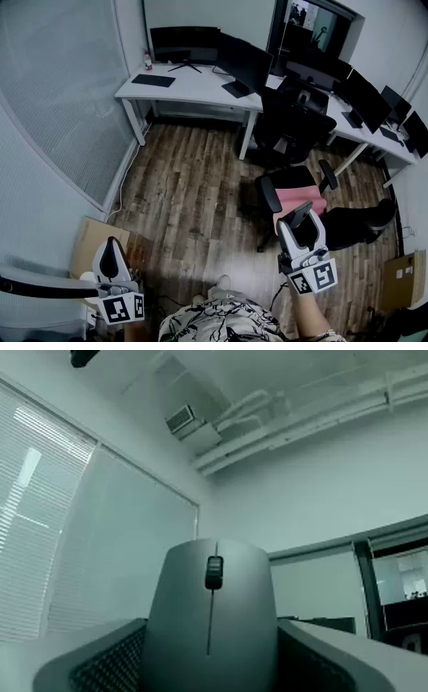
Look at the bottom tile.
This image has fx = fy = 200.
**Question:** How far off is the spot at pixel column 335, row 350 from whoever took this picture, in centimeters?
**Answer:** 152.7 centimeters

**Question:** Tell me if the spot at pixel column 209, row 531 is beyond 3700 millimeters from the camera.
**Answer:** no

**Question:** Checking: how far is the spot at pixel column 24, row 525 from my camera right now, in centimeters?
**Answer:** 86.8 centimeters

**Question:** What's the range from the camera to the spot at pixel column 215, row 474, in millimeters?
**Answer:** 2656 millimeters

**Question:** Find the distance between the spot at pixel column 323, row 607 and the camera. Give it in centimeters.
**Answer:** 146.3 centimeters

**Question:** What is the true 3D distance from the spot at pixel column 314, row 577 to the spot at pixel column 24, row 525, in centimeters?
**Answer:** 205.4 centimeters

